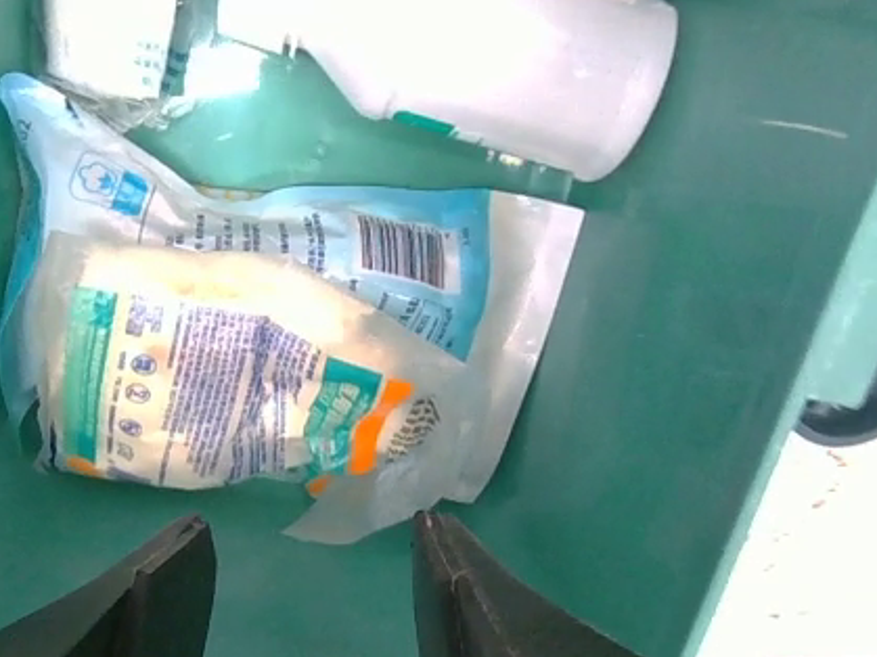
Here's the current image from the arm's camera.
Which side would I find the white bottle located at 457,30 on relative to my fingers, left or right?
Right

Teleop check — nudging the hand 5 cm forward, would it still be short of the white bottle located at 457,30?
Yes

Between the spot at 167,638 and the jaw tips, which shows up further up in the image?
The jaw tips

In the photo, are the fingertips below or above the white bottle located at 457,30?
Below

